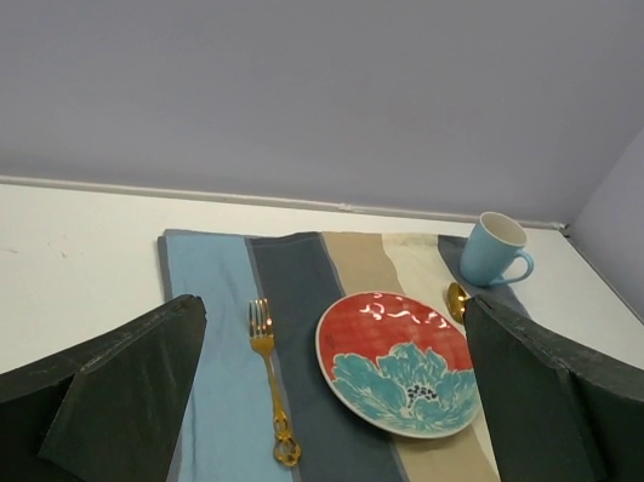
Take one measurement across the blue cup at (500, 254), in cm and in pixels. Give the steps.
Real size ≈ 11.3 cm
Opposite edges: (484, 286), (516, 223)
Apparent size = √((516 - 484)² + (286 - 223)²) = 71 px
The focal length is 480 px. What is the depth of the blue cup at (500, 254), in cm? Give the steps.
Distance from the camera = focal length × real size / apparent size = 480 × 11.3 / 71 = 76.4 cm
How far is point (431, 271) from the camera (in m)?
0.75
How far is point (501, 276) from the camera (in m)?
0.79
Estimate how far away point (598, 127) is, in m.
0.90
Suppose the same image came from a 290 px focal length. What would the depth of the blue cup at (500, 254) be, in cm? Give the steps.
Distance from the camera = focal length × real size / apparent size = 290 × 11.3 / 71 = 46.2 cm
